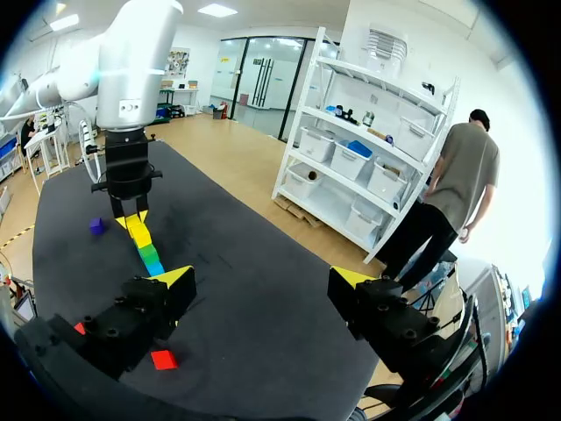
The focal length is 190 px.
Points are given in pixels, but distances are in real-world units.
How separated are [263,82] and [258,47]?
87.0cm

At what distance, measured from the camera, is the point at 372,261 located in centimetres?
147.1

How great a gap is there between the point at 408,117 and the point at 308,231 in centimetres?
143.3

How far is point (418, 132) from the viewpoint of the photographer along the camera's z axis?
852mm

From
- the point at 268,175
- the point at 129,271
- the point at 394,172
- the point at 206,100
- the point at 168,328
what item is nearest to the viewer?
the point at 168,328

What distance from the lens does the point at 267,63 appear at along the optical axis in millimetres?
2883

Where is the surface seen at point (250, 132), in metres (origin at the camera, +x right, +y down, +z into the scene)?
(-0.377, -1.479, 3.576)

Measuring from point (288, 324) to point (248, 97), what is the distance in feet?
13.440

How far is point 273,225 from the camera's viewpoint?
508 millimetres

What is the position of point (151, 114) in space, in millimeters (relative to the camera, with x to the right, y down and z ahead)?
(-159, -122, 192)

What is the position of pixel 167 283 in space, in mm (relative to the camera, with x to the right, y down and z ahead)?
(-50, 40, 77)

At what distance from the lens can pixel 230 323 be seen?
27.7 cm

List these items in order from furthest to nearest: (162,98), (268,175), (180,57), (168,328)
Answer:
(162,98) > (180,57) > (268,175) > (168,328)

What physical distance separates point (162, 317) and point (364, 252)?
1.817 metres

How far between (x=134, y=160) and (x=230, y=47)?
15.570ft

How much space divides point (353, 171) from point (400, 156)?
0.395m

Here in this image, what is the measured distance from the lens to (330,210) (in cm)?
167.6

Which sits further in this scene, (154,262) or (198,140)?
(198,140)

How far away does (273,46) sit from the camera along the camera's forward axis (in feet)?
8.635

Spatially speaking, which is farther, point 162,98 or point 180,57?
point 162,98

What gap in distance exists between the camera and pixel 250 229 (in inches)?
18.90

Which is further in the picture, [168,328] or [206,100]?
[206,100]

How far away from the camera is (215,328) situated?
26.1 centimetres
